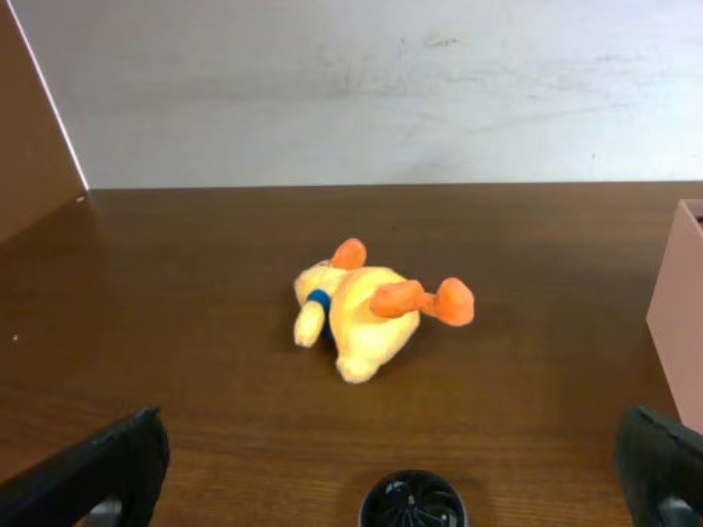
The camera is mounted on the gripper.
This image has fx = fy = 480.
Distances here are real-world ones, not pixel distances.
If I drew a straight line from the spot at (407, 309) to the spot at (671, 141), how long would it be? Roughly 437 mm in a straight line.
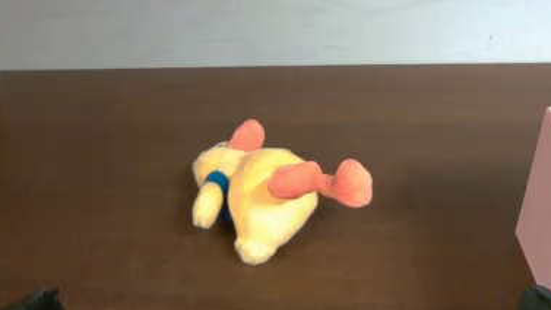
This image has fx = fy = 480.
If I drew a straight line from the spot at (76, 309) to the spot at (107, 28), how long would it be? Roughly 427 mm in a straight line.
